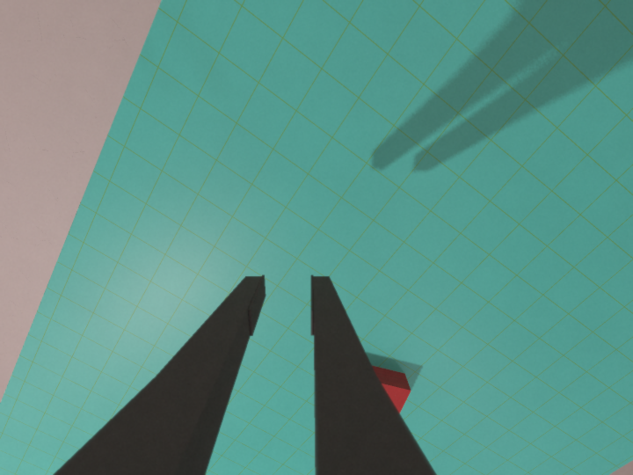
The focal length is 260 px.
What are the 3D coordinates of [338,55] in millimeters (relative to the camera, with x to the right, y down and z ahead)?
(12, -103, 149)

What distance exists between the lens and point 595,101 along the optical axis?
0.494 ft

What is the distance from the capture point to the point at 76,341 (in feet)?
0.713

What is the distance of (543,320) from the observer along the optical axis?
0.639 feet

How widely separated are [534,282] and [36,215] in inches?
49.71

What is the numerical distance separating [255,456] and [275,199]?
25.0 cm

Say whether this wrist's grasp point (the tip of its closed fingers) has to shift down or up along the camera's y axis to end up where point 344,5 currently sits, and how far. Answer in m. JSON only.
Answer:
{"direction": "up", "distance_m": 0.146}

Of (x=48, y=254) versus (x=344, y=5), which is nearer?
(x=344, y=5)

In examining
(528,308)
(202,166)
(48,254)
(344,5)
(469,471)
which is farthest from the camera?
(48,254)

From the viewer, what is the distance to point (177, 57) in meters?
0.152

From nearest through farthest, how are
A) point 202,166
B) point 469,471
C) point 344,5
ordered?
point 344,5 < point 202,166 < point 469,471

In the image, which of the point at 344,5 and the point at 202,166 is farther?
the point at 202,166

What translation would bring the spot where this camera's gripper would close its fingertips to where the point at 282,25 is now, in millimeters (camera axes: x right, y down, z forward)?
(-7, -138, 35)

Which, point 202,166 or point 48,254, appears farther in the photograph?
point 48,254

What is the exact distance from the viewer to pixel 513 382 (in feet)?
0.698

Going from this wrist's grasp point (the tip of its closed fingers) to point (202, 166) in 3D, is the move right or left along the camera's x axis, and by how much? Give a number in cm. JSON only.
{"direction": "left", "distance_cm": 6.2}

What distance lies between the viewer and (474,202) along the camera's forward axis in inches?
6.72

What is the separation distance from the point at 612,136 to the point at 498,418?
227 mm

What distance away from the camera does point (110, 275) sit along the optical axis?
197mm

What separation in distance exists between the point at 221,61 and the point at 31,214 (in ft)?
3.672

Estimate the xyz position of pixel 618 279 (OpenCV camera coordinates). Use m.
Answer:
(0.211, 0.029, 0.183)

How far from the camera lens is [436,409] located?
8.85 inches

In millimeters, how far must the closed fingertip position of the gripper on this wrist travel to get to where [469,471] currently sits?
287

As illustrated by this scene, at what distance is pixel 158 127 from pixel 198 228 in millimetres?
67

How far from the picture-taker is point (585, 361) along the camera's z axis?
20.4cm

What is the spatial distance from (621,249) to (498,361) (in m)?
0.113

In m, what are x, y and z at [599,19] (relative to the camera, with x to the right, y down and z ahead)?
(0.150, -0.116, 0.139)
